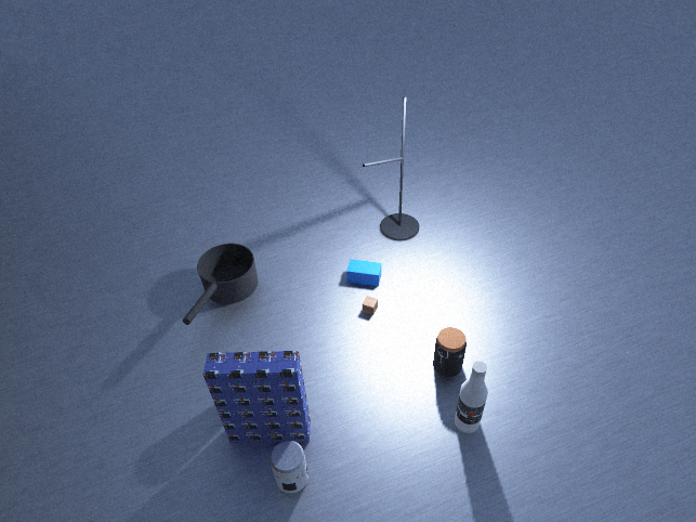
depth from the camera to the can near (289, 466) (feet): 3.7
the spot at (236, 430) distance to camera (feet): 4.1
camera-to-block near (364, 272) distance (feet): 5.3
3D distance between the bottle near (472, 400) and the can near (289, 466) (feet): 1.4
